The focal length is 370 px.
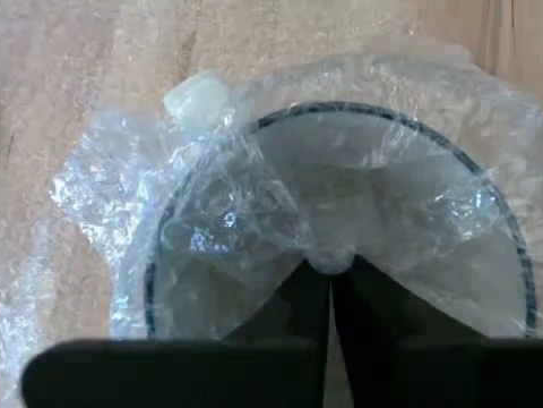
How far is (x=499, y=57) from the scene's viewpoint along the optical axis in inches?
7.80

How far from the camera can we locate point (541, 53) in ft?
0.65

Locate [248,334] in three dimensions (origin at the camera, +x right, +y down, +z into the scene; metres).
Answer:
(-0.004, 0.021, 0.059)

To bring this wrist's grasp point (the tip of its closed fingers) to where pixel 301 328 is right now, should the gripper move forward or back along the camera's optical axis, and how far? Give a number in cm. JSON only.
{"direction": "back", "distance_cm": 4.7}

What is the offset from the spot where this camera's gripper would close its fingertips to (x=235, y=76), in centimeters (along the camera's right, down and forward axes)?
(-3.8, -8.8, 9.4)

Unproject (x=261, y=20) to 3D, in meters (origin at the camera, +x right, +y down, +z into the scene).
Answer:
(-0.005, -0.103, 0.207)

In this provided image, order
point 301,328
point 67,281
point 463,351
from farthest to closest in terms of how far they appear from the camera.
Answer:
point 67,281 → point 301,328 → point 463,351

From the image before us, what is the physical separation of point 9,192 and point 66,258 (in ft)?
0.15

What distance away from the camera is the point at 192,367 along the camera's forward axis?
0.04 m

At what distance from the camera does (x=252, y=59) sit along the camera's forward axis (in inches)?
7.99

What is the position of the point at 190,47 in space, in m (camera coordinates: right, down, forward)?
(-0.044, -0.086, 0.206)

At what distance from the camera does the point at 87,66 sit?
0.21 metres

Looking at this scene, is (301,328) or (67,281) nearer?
(301,328)

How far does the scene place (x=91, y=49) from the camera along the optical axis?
8.17 inches

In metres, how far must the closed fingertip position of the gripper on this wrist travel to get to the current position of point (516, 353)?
0.08

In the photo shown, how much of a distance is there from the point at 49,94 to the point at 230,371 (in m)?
0.22

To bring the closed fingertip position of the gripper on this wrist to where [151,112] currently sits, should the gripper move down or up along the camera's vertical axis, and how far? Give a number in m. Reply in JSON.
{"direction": "up", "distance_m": 0.067}

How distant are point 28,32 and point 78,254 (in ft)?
0.41

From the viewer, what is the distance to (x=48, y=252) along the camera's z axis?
0.19 meters

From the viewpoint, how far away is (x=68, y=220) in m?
0.19

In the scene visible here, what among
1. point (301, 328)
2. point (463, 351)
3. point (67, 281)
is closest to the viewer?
point (463, 351)

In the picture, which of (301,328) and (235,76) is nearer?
(301,328)

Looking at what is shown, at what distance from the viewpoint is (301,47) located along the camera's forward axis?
20.3 centimetres

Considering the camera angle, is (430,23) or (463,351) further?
(430,23)

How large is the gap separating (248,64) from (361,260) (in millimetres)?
146

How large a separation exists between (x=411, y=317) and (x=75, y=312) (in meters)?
0.17
